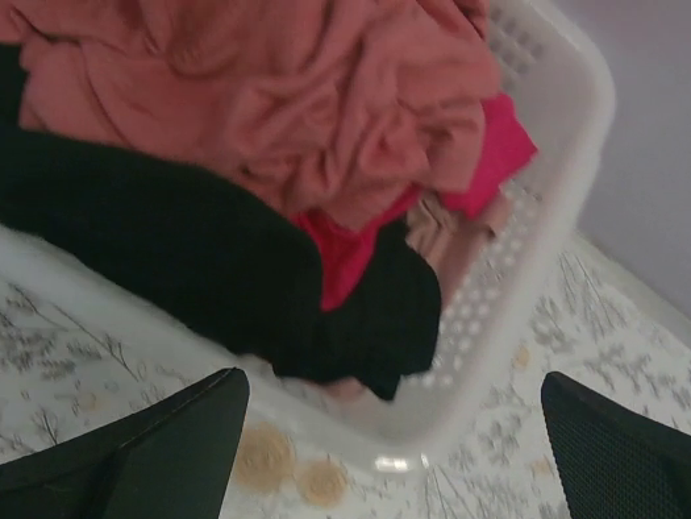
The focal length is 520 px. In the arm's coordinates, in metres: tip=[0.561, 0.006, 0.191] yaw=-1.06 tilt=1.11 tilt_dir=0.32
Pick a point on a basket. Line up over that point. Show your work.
Basket: at (558, 82)
Going straight down, the gripper lands at: (317, 398)
Offset right in the picture ≈ 0.127 m
Offset up in the picture ≈ 0.181 m
Picture right, in the arm's axes = (cos(yaw), sin(yaw)) = (cos(-1.06), sin(-1.06)) = (0.489, -0.872)
Picture up, in the arm's axes = (-sin(yaw), cos(yaw)) = (0.872, 0.489)
Move = offset right * picture right + offset up * picture up = 0.127 * (0.489, -0.872) + 0.181 * (0.872, 0.489) = (0.220, -0.022) m
Goal = tip + move = (0.561, 0.006) + (0.220, -0.022) = (0.781, -0.016) m
Distance to move = sqrt(0.220^2 + (-0.022)^2) = 0.221 m
Lined up to begin with (within 0.02 m)? 0.221 >= 0.02, so no
